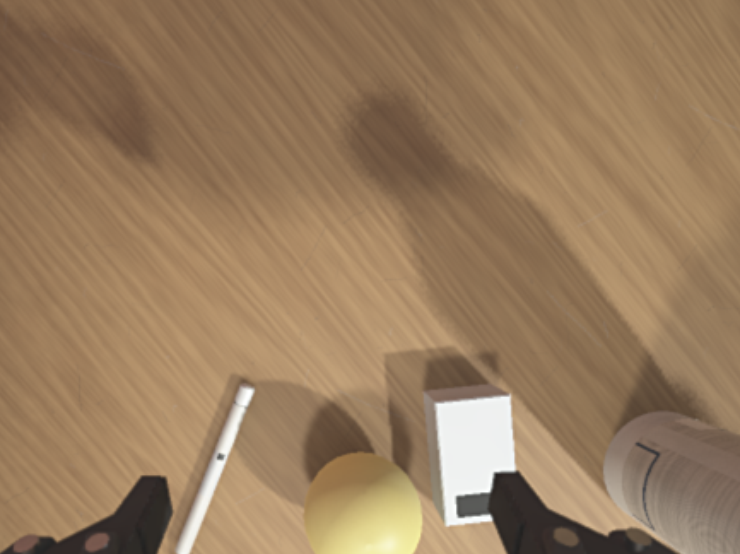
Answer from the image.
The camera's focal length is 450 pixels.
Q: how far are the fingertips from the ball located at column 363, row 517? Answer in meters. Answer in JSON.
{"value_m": 0.083}
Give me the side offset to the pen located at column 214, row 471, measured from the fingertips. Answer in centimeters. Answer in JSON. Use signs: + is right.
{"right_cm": -5.9}
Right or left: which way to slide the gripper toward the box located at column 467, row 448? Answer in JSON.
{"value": "right"}
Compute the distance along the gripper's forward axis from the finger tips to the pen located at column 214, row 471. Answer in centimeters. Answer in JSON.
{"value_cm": 9.4}
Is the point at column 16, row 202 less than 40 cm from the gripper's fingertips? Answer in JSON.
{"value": true}
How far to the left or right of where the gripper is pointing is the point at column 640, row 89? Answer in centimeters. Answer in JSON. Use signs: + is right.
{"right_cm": 16.3}
